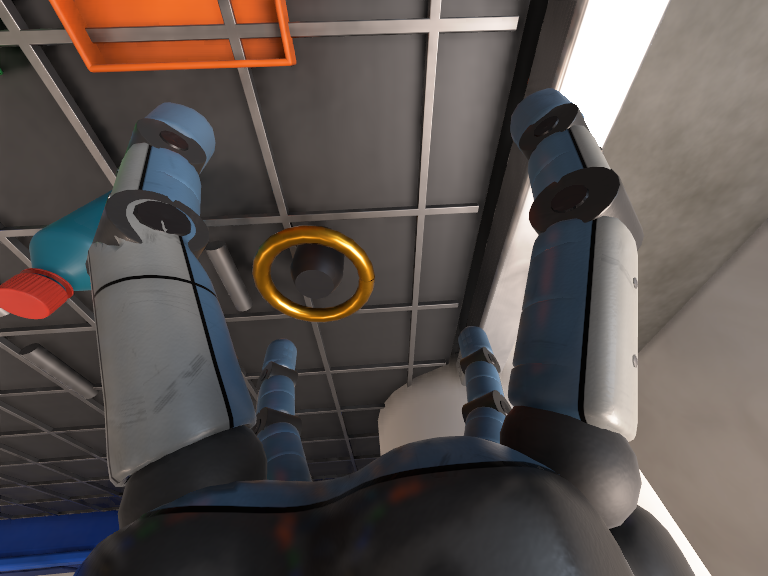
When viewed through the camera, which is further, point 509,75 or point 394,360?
point 394,360

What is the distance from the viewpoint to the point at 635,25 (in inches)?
6.81

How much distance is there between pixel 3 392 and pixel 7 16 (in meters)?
0.573

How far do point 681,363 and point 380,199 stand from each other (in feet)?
7.670

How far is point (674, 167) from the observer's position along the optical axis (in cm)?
108.3

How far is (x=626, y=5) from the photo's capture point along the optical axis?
0.547ft

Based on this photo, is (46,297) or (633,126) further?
(633,126)

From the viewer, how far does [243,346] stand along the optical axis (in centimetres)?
41.9

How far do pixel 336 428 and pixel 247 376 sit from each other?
0.269m

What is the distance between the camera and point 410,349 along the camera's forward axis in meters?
0.436

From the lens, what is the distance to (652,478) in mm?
1892

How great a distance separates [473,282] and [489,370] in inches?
10.32

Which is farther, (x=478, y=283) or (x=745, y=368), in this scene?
(x=745, y=368)

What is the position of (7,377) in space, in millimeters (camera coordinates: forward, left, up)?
(430, 588, -140)

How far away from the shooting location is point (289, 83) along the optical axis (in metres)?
0.216

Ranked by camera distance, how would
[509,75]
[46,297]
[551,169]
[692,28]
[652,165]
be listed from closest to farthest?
1. [551,169]
2. [46,297]
3. [509,75]
4. [692,28]
5. [652,165]

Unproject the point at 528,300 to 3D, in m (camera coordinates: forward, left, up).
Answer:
(0.057, -0.030, -0.003)

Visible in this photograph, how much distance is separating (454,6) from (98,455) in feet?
3.266

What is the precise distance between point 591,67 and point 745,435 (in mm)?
2258

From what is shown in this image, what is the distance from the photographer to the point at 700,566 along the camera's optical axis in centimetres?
32.1

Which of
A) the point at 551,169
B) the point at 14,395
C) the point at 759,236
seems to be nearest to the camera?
the point at 551,169

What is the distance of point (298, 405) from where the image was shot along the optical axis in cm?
54.7

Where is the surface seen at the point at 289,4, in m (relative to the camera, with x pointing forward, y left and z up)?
(0.188, 0.065, 0.194)
